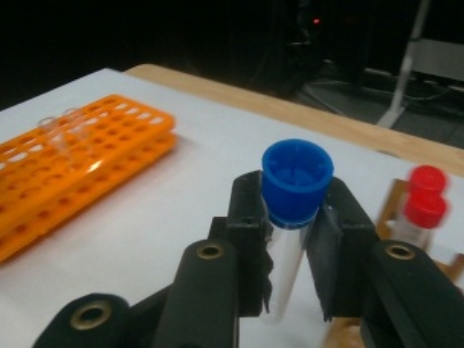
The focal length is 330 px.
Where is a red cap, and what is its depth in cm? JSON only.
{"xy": [425, 208], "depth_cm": 16.4}
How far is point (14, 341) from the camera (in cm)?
24.7
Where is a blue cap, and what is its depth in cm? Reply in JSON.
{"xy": [296, 164], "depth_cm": 8.6}
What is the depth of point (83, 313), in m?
0.057
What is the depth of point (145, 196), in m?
0.369
